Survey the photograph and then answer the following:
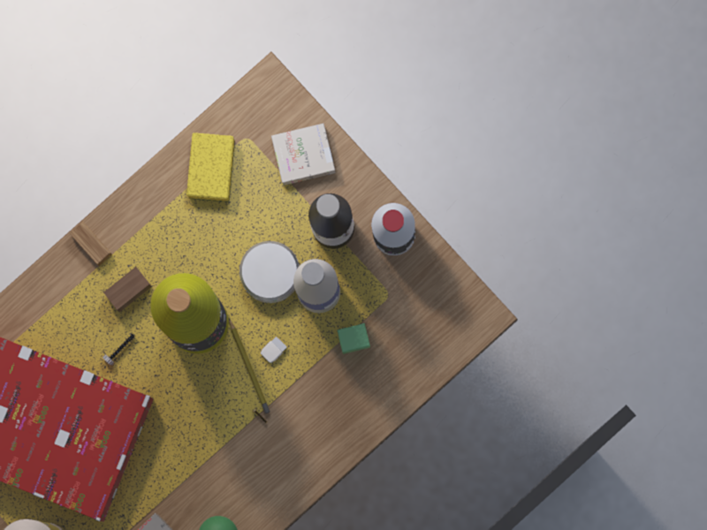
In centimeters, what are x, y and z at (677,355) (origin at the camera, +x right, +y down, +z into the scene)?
(53.6, 15.0, 444.6)

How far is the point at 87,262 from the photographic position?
150.45 inches

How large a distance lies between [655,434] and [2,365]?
1.208 metres

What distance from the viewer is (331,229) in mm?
3657

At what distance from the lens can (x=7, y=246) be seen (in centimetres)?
449.5

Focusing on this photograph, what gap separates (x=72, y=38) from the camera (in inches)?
178.53

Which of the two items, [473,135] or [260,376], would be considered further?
[473,135]

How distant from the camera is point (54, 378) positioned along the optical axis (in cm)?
374.7

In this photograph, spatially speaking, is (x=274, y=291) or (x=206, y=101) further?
(x=206, y=101)

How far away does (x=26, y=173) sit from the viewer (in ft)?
14.794

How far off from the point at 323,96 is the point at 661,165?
0.577 m

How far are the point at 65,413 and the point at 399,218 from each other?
0.542 m

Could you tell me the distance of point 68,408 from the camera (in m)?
3.741

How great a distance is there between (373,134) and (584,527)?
0.742 metres

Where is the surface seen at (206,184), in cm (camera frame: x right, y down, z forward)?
(-20.8, -11.4, 379.7)

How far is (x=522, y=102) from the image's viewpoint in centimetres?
450.3
